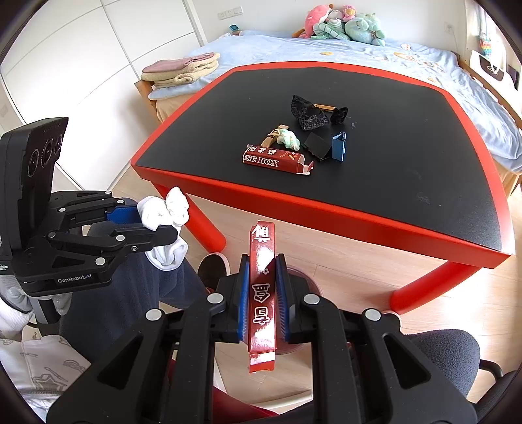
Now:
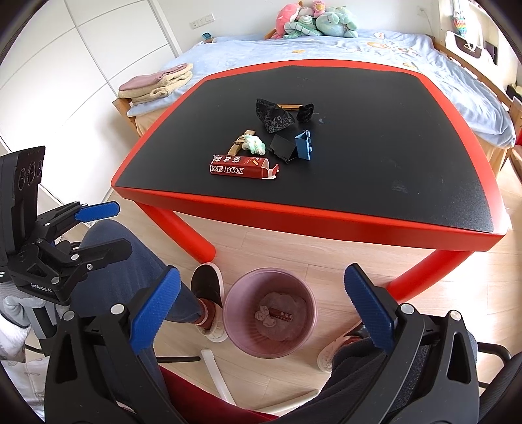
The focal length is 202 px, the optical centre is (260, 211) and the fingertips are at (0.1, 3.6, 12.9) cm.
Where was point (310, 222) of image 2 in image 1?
[339, 221]
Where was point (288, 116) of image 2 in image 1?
[323, 117]
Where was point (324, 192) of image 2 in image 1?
[354, 193]
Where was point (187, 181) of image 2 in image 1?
[216, 168]
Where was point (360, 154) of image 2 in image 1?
[389, 162]
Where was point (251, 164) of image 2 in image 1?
[286, 158]
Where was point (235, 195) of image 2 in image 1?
[269, 187]
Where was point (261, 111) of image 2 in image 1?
[296, 108]
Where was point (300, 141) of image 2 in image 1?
[336, 142]
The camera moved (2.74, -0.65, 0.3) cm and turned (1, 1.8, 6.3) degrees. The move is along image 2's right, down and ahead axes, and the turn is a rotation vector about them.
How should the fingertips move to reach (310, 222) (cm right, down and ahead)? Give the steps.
Same point in image 1: (339, 221)
Lens distortion: too large to triangulate
Depth: about 20.3 cm
Right of the camera = (x - centre x) * depth / focal length = (310 - 260) * 20.3 / 202 = 5.0 cm
Down from the camera = (y - centre y) * depth / focal length = (222 - 211) * 20.3 / 202 = 1.1 cm
From the fingertips = (right, down, depth) - fingertips = (5.0, 1.1, 20.3) - (0.1, 3.6, 12.9) = (4.9, -2.5, 7.4) cm
If I closed now, would that point be between the fingertips? no
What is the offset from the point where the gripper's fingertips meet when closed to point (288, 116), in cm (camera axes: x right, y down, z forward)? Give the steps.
Same point in image 1: (323, 117)
Lens distortion: too large to triangulate
Depth: about 26.4 cm
Right of the camera: about 4.0 cm
Down from the camera: about -13.5 cm
From the fingertips = (right, down, depth) - fingertips = (4.0, -13.5, 26.4) - (0.1, 3.6, 12.9) = (3.9, -17.1, 13.5) cm
If I closed now, would that point be between the fingertips? no
